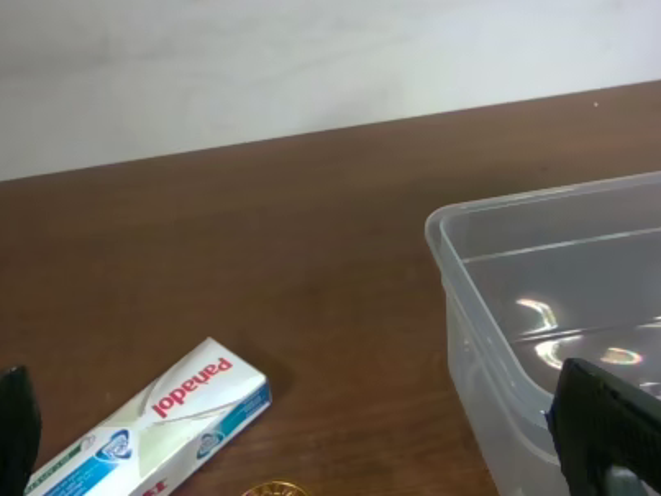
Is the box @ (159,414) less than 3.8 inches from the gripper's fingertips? nope
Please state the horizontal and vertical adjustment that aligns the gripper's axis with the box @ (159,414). left by 2.8 inches, down by 5.5 inches
